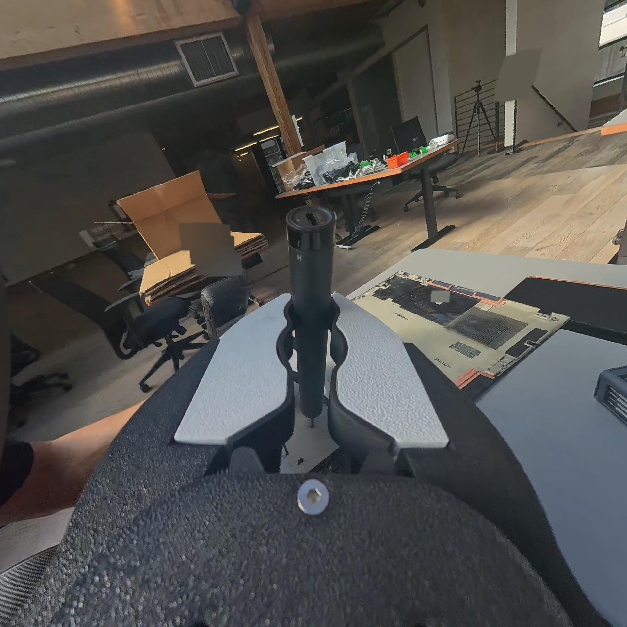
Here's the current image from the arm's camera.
If I'm looking through this camera, how far away is the spot at (349,243), in m? A rough figure will do. around 3.2 m
Is the spot at (40,208) nearer to the camera than the spot at (522,176), or the other way round? the spot at (522,176)
Estimate how far from the lens the spot at (157,153) is. Use m. A rough figure will do. around 4.9 m
Report the depth value at the spot at (243,95). Use m. A rough figure will do. around 4.5 m
What depth does the camera see the spot at (7,229) at, in m? A rough figure will do. around 4.0 m
How far away does the spot at (444,362) sit from the point where this was shot, in m? A rough figure will do. around 0.4 m
